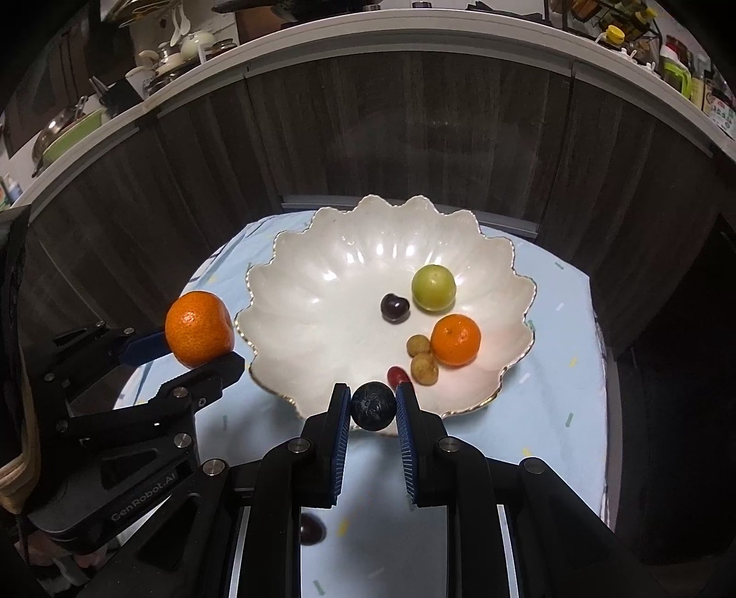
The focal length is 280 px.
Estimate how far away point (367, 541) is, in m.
0.177
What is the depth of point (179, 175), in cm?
62.5
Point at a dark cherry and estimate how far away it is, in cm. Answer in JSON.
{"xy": [313, 530], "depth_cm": 17.2}
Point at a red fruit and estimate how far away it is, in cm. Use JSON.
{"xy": [394, 374], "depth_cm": 24.8}
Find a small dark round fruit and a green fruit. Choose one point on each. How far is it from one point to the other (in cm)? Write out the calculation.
Small dark round fruit: pixel (374, 401), depth ≈ 11.5 cm
Green fruit: pixel (433, 283), depth ≈ 27.8 cm
Gap in the image plane ≈ 9.1 cm
Depth gap = 27.8 - 11.5 = 16.3 cm
Distance = √(gap in the image plane² + depth gap²) = √(9.1² + 16.3²) = 18.7 cm
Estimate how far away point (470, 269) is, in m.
0.307
